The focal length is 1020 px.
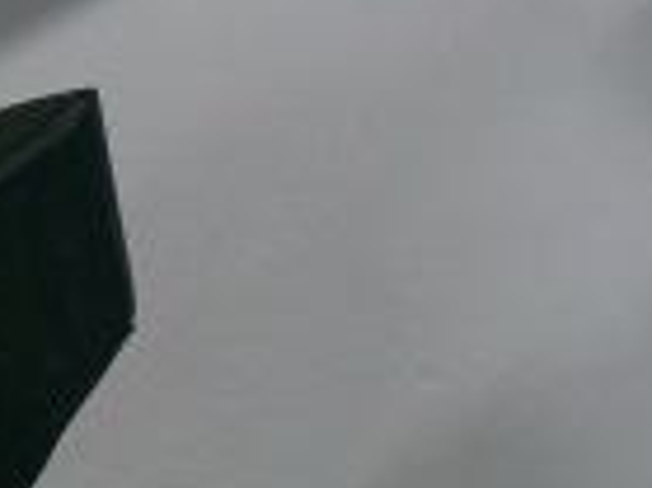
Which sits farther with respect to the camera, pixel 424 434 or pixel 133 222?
pixel 133 222

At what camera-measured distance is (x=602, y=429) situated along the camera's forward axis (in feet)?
0.485

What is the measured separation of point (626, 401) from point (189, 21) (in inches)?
4.31

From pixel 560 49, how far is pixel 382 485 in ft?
0.284

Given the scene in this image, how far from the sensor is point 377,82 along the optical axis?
0.613ft

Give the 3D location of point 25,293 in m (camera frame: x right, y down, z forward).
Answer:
(-0.023, 0.004, 0.086)

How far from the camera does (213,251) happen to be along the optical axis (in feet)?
0.569

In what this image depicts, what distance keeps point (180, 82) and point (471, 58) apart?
5.4cm

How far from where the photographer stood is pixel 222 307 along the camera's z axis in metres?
0.168

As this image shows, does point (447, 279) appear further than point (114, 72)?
No

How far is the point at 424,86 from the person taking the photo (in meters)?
0.184

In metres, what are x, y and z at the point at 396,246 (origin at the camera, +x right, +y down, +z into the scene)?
(0.012, 0.000, 0.169)

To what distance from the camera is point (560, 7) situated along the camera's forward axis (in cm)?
19.0

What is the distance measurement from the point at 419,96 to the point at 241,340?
0.055m

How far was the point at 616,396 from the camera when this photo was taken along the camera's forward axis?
0.492 ft

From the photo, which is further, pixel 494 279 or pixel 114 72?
pixel 114 72

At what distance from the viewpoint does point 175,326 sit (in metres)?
0.167

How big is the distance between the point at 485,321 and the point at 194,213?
5.3cm

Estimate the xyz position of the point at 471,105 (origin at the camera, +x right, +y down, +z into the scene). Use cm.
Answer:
(2.6, -2.5, 18.1)

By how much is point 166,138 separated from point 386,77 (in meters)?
0.041

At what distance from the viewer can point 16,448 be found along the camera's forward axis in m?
0.085
